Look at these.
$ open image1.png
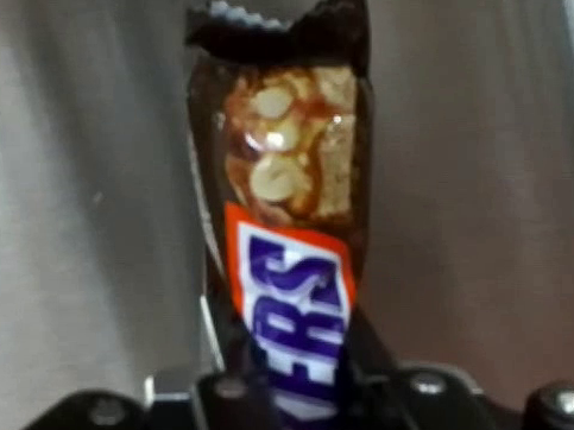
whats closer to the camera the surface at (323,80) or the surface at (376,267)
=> the surface at (323,80)
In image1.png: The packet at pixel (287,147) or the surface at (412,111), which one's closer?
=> the packet at pixel (287,147)
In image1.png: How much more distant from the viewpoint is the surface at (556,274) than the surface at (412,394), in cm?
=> approx. 6.4 cm
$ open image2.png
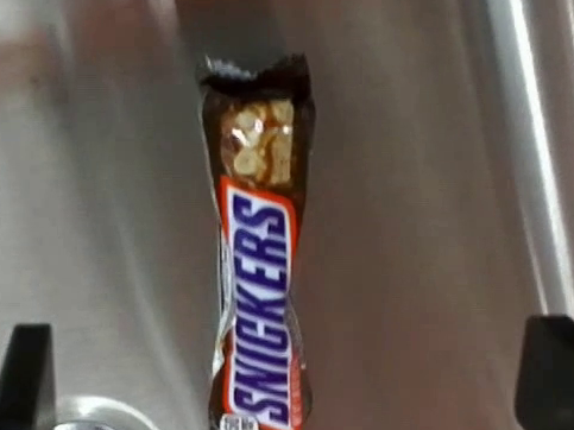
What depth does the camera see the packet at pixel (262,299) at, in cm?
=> approx. 27.3 cm
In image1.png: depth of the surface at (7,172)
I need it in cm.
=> approx. 18.2 cm
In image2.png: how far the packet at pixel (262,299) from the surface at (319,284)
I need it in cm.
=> approx. 2.9 cm
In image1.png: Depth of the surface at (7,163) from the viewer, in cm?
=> approx. 18.2 cm
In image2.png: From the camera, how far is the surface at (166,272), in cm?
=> approx. 28.9 cm
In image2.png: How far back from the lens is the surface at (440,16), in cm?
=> approx. 27.2 cm
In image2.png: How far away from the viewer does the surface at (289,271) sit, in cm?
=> approx. 27.2 cm
